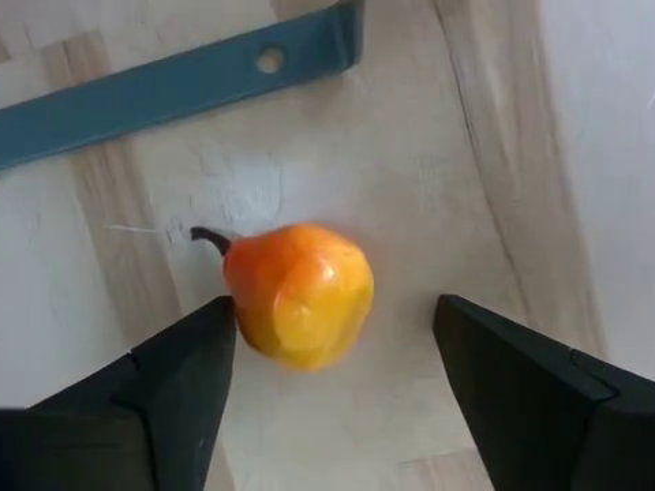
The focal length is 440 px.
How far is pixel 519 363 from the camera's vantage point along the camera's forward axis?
7.5 centimetres

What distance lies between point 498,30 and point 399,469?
111 millimetres

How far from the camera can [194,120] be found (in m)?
0.110

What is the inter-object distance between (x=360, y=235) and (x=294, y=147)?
27mm

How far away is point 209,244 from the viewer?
0.373ft

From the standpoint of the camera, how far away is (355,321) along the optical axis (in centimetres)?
9.3

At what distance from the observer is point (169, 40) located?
10.8 cm

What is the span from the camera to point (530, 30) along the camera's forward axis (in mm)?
103

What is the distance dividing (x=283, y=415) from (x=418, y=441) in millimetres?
36

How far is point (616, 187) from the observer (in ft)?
0.347

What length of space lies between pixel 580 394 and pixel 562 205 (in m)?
0.058

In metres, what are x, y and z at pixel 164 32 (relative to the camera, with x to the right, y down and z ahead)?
(-0.041, -0.053, 0.108)

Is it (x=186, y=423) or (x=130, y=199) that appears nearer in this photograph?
(x=186, y=423)

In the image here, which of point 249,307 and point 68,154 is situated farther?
point 68,154

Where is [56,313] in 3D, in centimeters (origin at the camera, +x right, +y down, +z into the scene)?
(-7.5, 1.9, 11.9)

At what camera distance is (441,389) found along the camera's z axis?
11.4 centimetres
